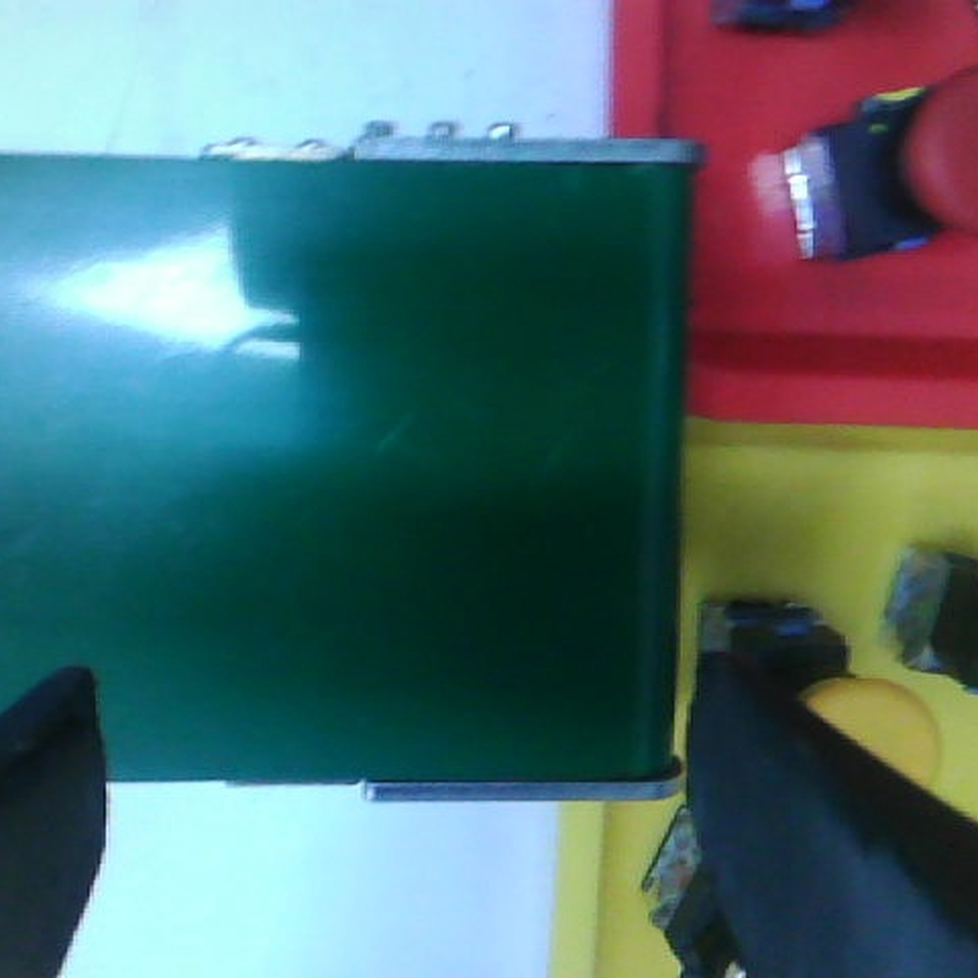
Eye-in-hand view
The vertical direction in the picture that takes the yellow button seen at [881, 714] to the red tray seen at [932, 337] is up.
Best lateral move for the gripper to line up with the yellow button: right.
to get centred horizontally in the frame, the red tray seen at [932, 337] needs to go left.
